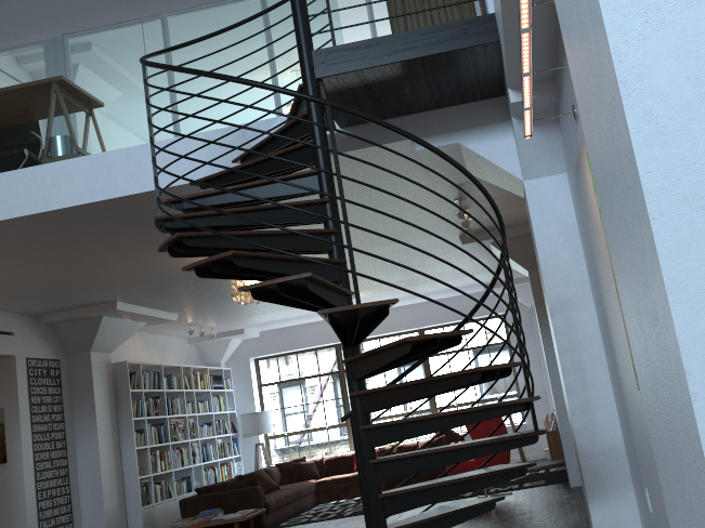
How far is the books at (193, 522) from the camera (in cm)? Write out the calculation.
Edges: (177, 525), (212, 518)
Real size ≈ 43.3 cm
Size in pixels = √((212 - 177)² + (525 - 518)²) = 36 px
Focal length ≈ 960 px
Depth = focal length · real size / size in pixels = 960 · 43.3 / 36 = 1154.7 cm
